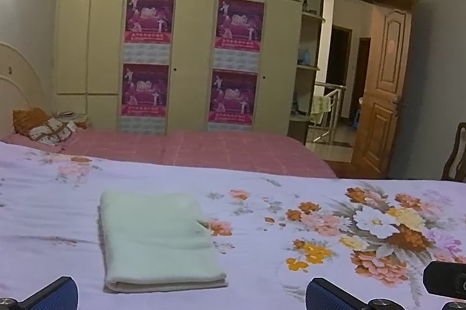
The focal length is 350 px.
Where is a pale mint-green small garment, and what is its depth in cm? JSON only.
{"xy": [158, 237], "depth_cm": 59.4}
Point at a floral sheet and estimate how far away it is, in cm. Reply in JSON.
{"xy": [7, 220], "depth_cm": 62.1}
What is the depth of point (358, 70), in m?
5.87
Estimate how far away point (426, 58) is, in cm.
254.4
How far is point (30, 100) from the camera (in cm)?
215.5
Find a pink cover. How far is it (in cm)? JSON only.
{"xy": [245, 151], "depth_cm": 209.6}
